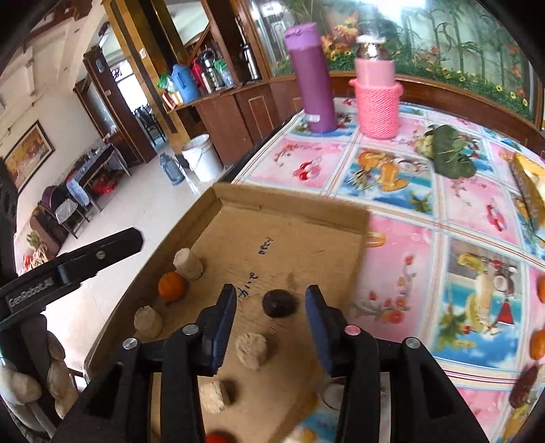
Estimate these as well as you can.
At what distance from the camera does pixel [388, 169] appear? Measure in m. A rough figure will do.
0.25 meters
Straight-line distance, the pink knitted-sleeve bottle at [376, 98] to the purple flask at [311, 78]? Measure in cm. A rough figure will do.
12 centimeters
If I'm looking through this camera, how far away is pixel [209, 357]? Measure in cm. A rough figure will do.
7 centimeters
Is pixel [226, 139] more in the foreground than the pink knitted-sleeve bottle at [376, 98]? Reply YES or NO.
NO
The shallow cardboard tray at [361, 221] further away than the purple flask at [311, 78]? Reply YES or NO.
NO
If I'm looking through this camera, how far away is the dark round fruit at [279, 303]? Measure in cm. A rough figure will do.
16 centimeters
